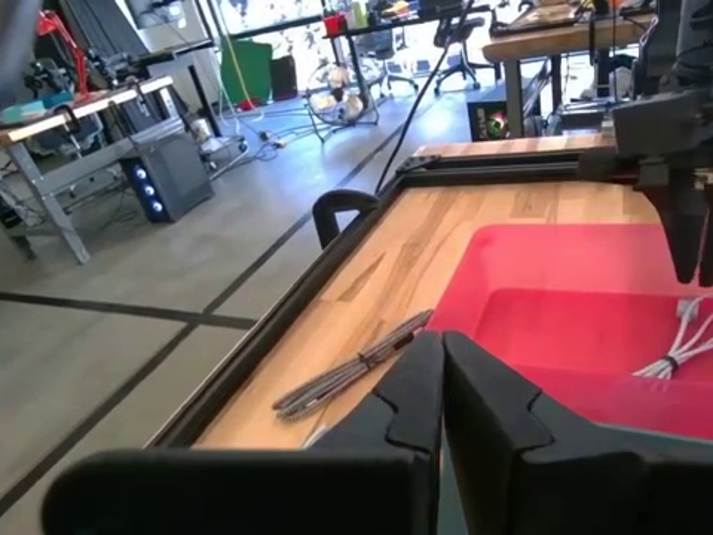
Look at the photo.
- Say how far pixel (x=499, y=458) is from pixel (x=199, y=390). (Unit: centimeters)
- Approx. 43 centimeters
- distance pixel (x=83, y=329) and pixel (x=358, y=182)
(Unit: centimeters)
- Approx. 199 centimeters
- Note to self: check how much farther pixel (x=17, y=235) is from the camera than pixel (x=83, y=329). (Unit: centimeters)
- Approx. 118 centimeters
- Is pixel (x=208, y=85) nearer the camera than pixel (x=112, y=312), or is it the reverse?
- Pixel (x=112, y=312)
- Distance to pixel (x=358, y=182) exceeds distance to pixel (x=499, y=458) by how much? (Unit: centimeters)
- Approx. 355 centimeters
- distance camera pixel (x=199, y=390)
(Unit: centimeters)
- Approx. 45 centimeters
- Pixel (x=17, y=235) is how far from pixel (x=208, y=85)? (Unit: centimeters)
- Approx. 244 centimeters
